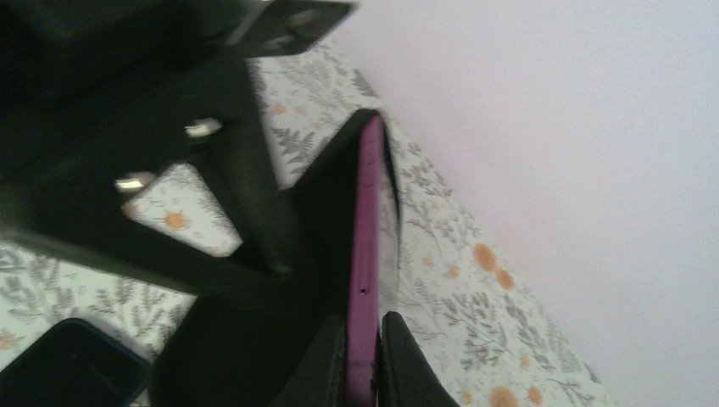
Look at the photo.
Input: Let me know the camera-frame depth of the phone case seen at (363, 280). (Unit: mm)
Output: 94 millimeters
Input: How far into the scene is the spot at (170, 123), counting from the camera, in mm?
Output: 82 millimeters
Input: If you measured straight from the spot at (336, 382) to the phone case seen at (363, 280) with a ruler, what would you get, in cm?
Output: 3.1 centimeters
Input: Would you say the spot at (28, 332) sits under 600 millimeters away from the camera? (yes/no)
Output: yes
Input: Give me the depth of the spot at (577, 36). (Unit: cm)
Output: 35.7 centimeters
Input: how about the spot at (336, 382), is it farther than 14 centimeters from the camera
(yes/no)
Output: no
